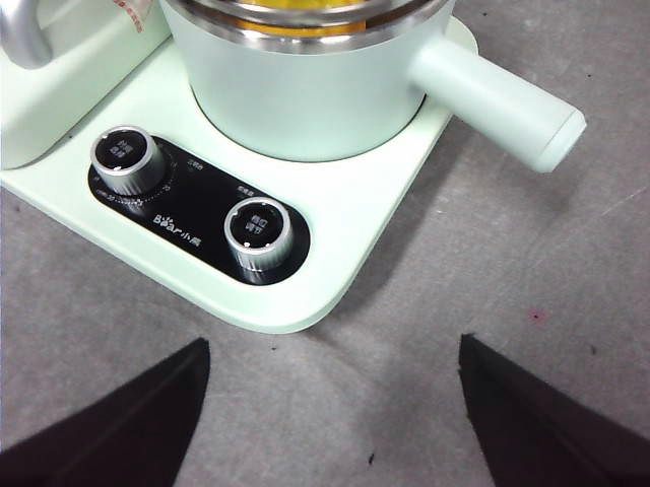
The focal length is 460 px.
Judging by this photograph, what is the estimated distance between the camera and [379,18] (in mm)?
192

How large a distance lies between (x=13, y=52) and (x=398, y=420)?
0.947 feet

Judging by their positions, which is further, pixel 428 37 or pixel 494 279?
pixel 494 279

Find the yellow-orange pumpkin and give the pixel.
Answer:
(278,3)

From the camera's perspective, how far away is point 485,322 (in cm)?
28.6

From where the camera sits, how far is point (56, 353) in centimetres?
27.3

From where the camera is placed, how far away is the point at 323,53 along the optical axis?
0.196m

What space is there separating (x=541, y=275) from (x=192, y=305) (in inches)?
8.88

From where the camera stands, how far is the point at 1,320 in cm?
28.0

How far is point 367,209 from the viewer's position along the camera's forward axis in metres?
0.256

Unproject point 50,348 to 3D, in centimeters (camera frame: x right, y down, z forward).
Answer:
(-16.8, 6.4, 27.4)

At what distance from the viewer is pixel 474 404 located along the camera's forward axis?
10.9 centimetres

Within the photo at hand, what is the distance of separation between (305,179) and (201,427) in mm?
152

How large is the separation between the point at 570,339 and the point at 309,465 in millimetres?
173

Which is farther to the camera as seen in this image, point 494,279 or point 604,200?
point 604,200

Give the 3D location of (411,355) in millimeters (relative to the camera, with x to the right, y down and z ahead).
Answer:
(47, 69, 276)

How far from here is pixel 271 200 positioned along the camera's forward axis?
23.5 cm

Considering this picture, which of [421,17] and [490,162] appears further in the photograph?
[490,162]
